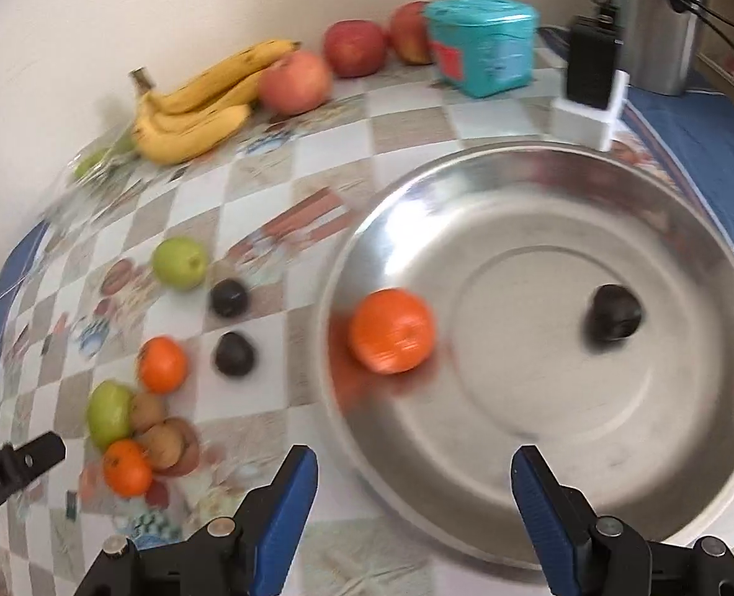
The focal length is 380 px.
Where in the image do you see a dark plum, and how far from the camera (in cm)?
(612, 314), 15.2 cm

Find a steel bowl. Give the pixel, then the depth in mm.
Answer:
[693, 276], 157 mm

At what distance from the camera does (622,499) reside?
123 mm

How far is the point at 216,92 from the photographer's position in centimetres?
38.1

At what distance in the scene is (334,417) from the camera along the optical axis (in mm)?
152

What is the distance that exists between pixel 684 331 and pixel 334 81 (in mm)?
409

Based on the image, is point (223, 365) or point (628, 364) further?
point (223, 365)

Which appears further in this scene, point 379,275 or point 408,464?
point 379,275

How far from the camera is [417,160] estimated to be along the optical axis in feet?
0.878

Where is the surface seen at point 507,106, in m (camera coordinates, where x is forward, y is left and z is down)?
(0.287, -0.116, -0.173)

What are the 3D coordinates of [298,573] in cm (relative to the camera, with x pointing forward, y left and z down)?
(14.8, 3.8, 13.1)

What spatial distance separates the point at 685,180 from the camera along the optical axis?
20.4 centimetres

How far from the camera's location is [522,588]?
0.118 m

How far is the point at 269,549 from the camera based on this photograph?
2.60 inches

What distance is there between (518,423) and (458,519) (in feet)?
0.180

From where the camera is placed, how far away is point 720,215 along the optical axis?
0.595ft

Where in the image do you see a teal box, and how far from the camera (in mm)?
(482, 44), 252 mm

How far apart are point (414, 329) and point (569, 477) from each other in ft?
0.325

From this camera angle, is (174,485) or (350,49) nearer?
(174,485)

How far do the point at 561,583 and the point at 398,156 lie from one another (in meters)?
0.277
